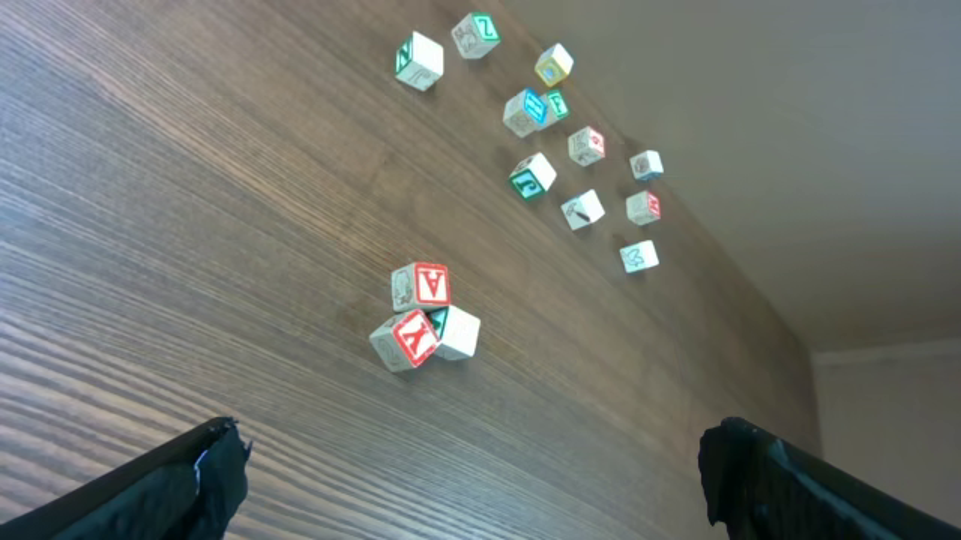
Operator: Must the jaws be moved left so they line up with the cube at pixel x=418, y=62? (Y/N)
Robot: Y
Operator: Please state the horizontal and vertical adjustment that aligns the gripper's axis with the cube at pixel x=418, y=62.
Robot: left: 0.051 metres; up: 0.051 metres
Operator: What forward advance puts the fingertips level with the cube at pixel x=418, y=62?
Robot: 0.355 metres
